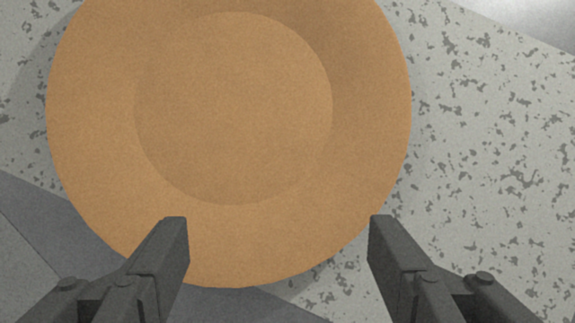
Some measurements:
Query: For the plate @ (x=230, y=126), what's the left/right correction for the gripper? Give it in inches. Reply in plain English.
Result: Maybe 1.3in to the left.
Query: For the fingertips to meet the spot at pixel (x=115, y=93), what sideways, vertical and forward/back shift is required? Give it in inches. Reply in plain English.
Result: It needs 4.4in to the left, 1.6in up and 5.2in forward.
Query: Horizontal alignment with the spot at pixel (x=351, y=39) requires moving which way, left or right? Reply in plain English.
Result: The answer is right.
Query: Depth reading at the plate @ (x=230, y=126)? Give it in inches. Reply in plain English.
Result: The depth is 10.1in.
Query: If the end effector should aim straight at the spot at pixel (x=203, y=27), what in-plane move is needed? Give it in inches. Reply in plain English.
Result: Correction is 2.1in to the left and 3.3in up.
Query: how far ahead of the gripper tips is the spot at pixel (x=203, y=27) along its axis
Give it in inches. Reply in plain English.
Result: That'd be 6.1in.
Query: Up or down in the image to point at the plate @ (x=230, y=126)? Reply in plain English.
Result: Up from the camera's view.
